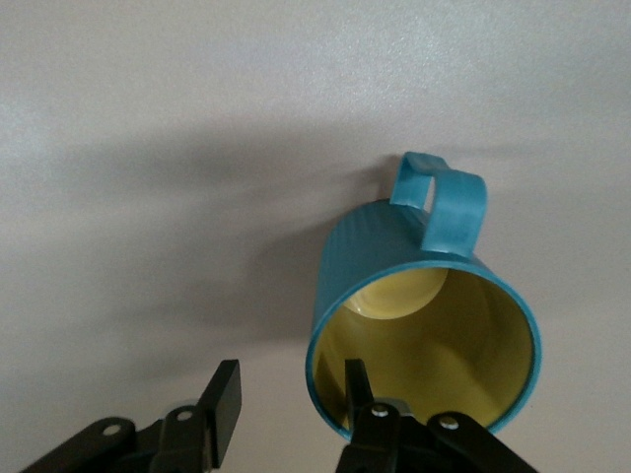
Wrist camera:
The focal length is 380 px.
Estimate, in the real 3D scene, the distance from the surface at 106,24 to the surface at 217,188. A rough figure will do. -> 4 inches.
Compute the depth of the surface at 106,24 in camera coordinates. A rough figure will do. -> 7 inches.
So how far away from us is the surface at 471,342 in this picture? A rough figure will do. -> 6 inches.
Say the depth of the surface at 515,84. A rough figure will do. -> 7 inches.
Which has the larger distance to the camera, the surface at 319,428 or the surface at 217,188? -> The surface at 319,428.
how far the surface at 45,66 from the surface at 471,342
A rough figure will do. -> 9 inches.
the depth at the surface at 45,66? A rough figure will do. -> 7 inches.
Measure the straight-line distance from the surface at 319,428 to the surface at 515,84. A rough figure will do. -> 9 inches.
